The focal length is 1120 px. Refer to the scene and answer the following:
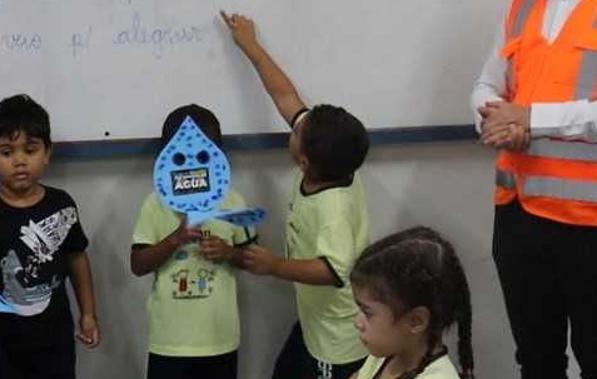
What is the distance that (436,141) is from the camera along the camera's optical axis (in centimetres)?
325

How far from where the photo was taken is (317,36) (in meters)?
3.11

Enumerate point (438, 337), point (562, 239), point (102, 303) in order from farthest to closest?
point (102, 303) → point (562, 239) → point (438, 337)

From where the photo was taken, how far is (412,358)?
1.99 meters

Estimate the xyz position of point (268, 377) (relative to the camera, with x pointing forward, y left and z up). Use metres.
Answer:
(3.26, 0.09, -0.54)

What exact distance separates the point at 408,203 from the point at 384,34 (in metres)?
0.50

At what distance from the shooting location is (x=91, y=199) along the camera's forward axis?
3.06 meters

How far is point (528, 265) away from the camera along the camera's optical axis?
273 centimetres

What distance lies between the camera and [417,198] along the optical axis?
3280 millimetres

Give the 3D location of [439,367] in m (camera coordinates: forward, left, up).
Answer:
(1.95, -0.24, -0.31)

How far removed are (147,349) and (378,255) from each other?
1.31 meters

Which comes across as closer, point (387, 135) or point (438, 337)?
point (438, 337)

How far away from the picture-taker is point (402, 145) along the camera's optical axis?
3.23 m

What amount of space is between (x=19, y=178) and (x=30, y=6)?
0.48 m

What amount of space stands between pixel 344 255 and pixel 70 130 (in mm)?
825

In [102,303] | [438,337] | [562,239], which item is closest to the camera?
[438,337]

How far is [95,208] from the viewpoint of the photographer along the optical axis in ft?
10.1

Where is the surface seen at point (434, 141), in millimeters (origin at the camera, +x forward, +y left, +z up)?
(3252, -398, 139)

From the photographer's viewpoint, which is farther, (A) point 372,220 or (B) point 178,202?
(A) point 372,220

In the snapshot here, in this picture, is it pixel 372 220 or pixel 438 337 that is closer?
pixel 438 337

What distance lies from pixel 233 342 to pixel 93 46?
87 cm

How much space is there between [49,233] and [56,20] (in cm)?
57

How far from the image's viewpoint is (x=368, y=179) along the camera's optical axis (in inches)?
127
